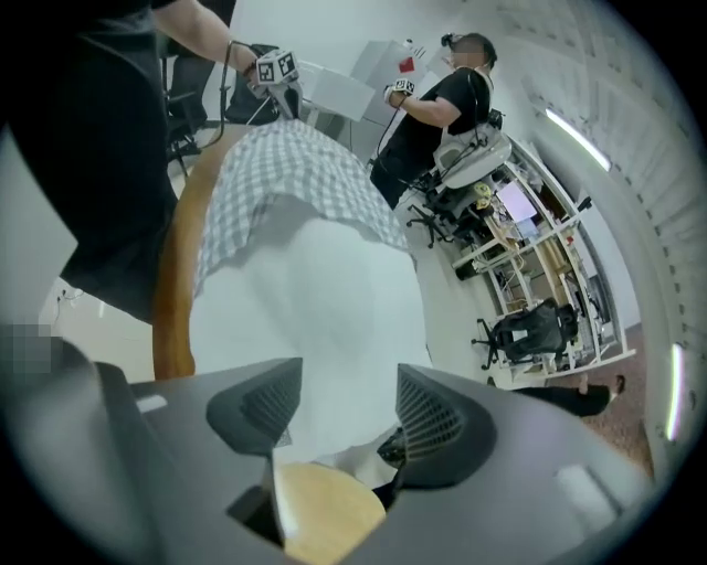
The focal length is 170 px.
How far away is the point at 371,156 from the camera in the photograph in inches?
76.23

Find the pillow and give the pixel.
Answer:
[319,310]

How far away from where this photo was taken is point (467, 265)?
74.73 inches

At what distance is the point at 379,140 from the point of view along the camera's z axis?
5.497ft
